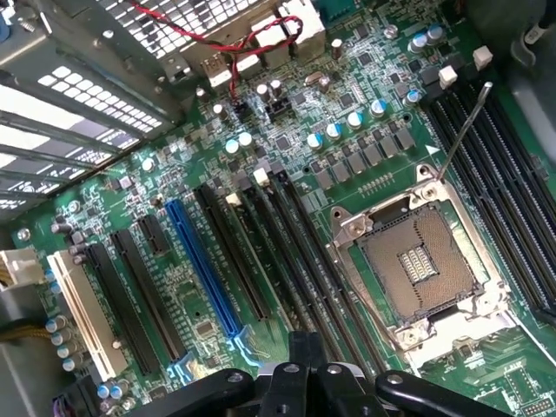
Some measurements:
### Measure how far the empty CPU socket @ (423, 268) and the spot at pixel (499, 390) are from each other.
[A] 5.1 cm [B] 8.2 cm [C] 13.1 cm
[B] 8.2 cm

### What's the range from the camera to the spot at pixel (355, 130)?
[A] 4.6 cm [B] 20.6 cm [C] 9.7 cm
[B] 20.6 cm

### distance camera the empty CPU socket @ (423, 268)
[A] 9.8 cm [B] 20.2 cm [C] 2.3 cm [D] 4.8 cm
[B] 20.2 cm

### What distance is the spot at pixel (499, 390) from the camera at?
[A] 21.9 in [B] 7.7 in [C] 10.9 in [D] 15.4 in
[B] 7.7 in

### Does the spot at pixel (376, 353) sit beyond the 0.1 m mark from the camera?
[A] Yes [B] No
[A] Yes

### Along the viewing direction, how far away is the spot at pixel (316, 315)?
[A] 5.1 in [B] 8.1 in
[B] 8.1 in

